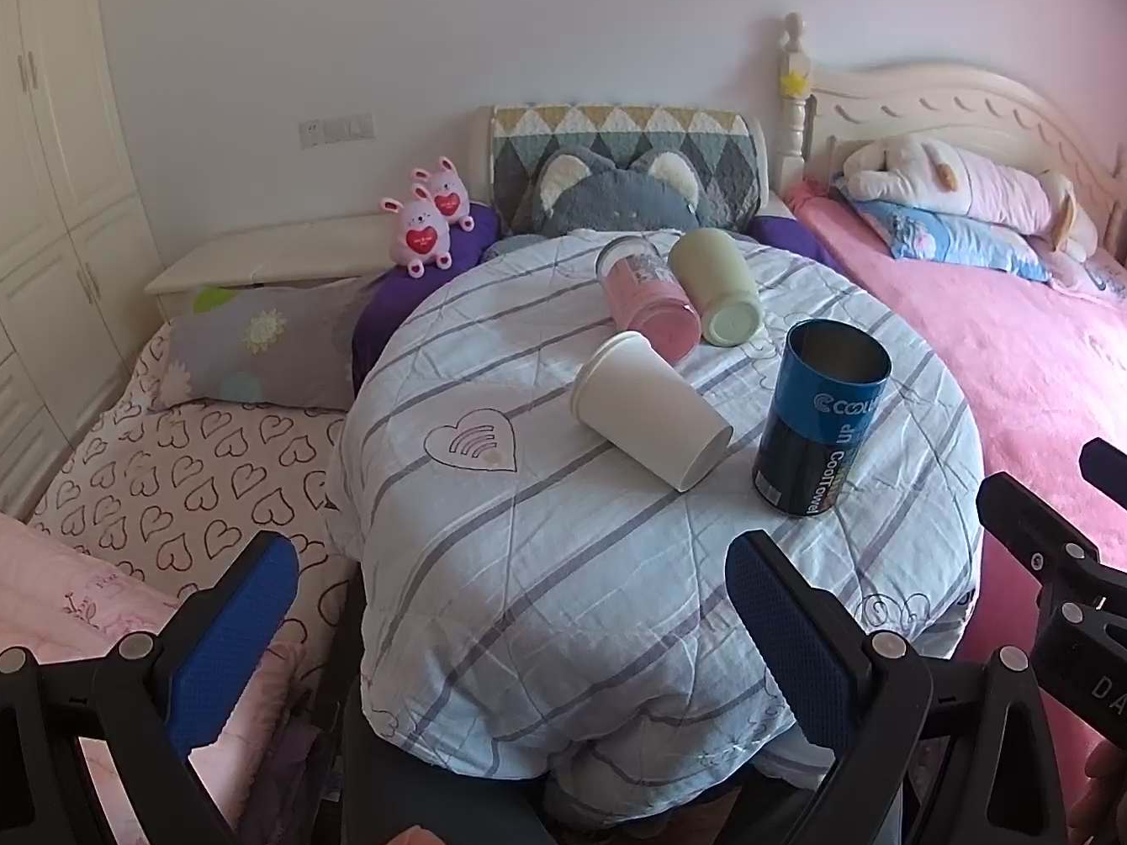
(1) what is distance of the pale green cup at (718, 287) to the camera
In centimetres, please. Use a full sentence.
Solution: Measured from the camera, the pale green cup at (718, 287) is 41.7 centimetres away.
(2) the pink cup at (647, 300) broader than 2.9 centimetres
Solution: yes
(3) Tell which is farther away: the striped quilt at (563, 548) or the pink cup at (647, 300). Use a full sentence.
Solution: Ranking the striped quilt at (563, 548) and the pink cup at (647, 300) by depth, the farther comes out as the pink cup.
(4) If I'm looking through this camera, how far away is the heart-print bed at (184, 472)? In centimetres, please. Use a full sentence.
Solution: The range from the camera to the heart-print bed at (184, 472) is 96.3 centimetres.
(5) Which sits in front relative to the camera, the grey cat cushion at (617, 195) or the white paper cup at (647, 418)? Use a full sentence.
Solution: For the grey cat cushion at (617, 195) versus the white paper cup at (647, 418), closer to the camera is the white paper cup.
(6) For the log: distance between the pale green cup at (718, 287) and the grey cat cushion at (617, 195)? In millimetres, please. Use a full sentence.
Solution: The segment joining the pale green cup at (718, 287) and the grey cat cushion at (617, 195) has a length of 720 millimetres.
